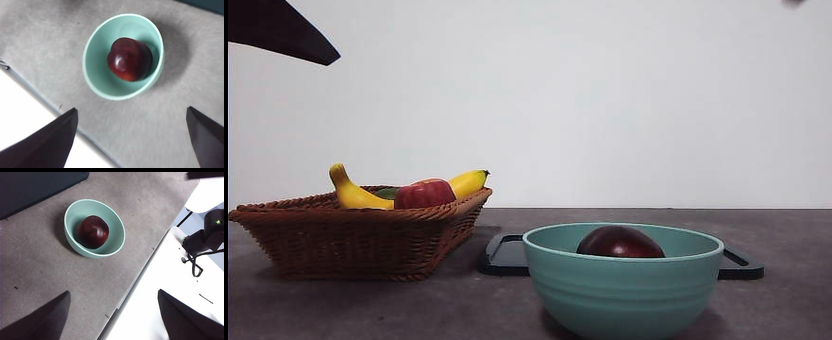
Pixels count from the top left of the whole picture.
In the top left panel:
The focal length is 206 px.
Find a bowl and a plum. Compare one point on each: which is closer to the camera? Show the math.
Bowl: pixel (94, 65), depth ≈ 31.6 cm
Plum: pixel (129, 58), depth ≈ 26.3 cm
Compare the depths: 26.3 < 31.6
Closer to the camera: plum
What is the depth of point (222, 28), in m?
0.285
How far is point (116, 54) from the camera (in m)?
0.266
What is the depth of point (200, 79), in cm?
27.9
